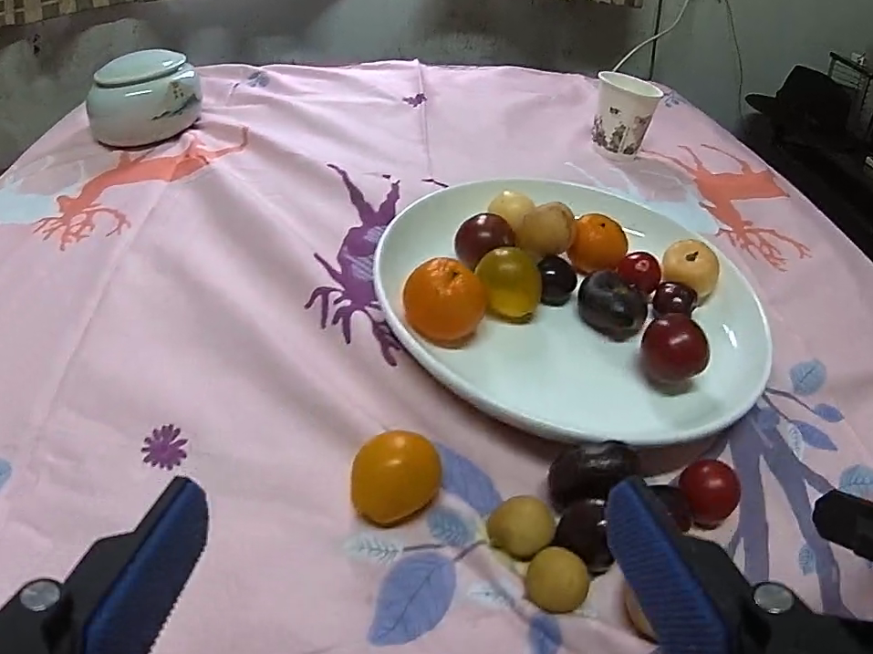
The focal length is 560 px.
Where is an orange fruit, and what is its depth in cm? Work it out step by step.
Position in the image: (442, 295)
Edges: (409, 275), (476, 326)
Size in the image = √((476 - 409)² + (326 - 275)²) = 84 px
True size ≈ 4.6 cm
Depth = focal length · true size / size in the image = 560 · 4.6 / 84 = 30.7 cm
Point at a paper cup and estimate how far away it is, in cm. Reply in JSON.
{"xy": [630, 100], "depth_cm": 50.1}
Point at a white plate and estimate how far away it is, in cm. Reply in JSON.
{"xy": [549, 377], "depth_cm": 30.3}
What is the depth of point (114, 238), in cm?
39.6
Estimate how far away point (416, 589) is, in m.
0.214
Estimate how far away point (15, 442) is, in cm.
24.8
